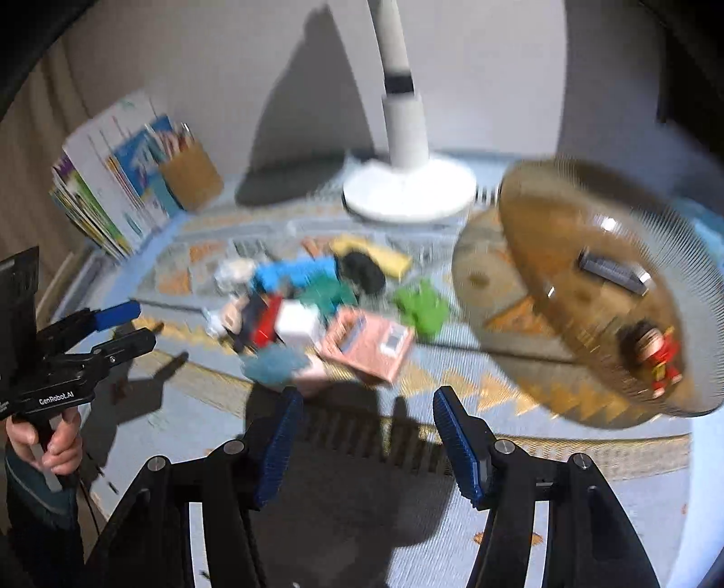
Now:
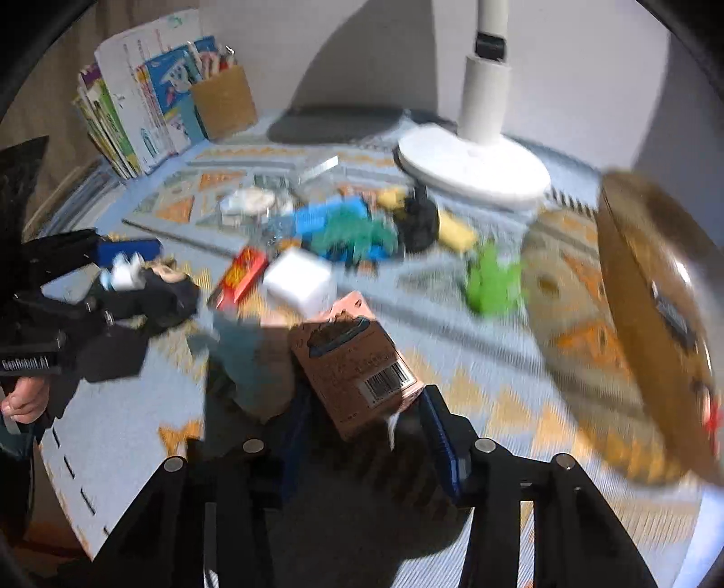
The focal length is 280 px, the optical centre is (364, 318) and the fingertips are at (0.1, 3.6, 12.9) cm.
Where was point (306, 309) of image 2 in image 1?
[312, 340]
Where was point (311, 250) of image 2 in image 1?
[298, 299]
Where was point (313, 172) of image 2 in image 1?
[281, 234]
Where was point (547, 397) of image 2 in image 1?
[486, 368]
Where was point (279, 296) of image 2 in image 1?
[288, 336]
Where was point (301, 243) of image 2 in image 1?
[288, 295]
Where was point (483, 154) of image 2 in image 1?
[414, 180]
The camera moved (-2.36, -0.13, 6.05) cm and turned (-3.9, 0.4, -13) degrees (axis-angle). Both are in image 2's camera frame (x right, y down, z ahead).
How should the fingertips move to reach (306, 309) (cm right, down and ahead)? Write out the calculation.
Match in image 1: (312, 340)
Lens distortion: too large to triangulate
Estimated depth: about 14.0 cm
Right of the camera = (x - centre x) * depth / focal length = (306 - 364) * 14.0 / 280 = -2.9 cm
Down from the camera = (y - centre y) * depth / focal length = (309 - 318) * 14.0 / 280 = -0.5 cm
From the fingertips = (right, down, depth) - fingertips = (-2.9, -0.5, 14.0) - (0.1, 3.6, 12.9) = (-3.0, -4.1, 1.1) cm
Between the fingers? no
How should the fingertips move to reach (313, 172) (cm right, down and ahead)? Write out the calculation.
Match in image 1: (281, 234)
Lens distortion: too large to triangulate
Estimated depth: about 22.5 cm
Right of the camera: about -4.6 cm
Down from the camera: about -13.2 cm
From the fingertips = (right, down, depth) - fingertips = (-4.6, -13.2, 22.5) - (0.1, 3.6, 12.9) = (-4.7, -16.8, 9.6) cm
Between the fingers? no
